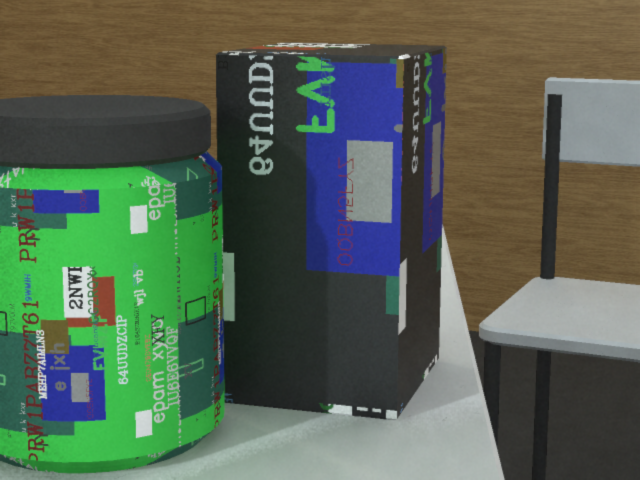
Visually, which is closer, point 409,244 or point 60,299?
point 60,299

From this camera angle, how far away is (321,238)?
16.75 inches

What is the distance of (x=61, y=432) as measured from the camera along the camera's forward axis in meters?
0.375

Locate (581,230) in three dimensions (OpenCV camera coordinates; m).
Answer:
(0.747, -0.027, 3.581)

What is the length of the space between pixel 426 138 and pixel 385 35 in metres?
3.314

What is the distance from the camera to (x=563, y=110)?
2391mm

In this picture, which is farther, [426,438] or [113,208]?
[426,438]

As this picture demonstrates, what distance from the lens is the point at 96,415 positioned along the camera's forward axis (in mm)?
375

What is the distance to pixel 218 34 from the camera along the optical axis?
12.900 feet

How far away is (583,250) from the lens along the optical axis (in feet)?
11.776

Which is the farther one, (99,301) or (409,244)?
(409,244)

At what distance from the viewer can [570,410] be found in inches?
121.11

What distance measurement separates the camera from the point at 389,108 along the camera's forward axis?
41.0cm

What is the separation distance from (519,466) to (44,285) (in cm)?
245.6

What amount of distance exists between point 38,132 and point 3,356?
0.069 metres

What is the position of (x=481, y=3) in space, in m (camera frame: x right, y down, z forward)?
(0.461, -0.675, 3.576)

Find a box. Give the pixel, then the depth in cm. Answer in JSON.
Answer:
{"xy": [331, 223], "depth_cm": 42.3}

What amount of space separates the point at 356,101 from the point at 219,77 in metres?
0.048
